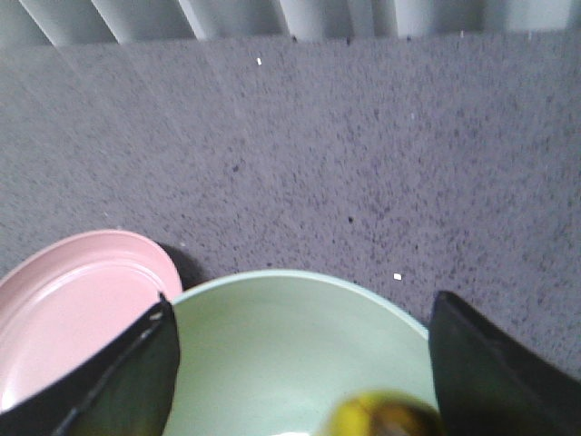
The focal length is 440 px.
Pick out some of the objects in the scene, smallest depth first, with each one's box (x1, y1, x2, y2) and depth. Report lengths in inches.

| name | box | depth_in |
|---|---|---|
| light green plate | [164, 270, 436, 436] | 9.4 |
| pink plate | [0, 230, 182, 411] | 14.2 |

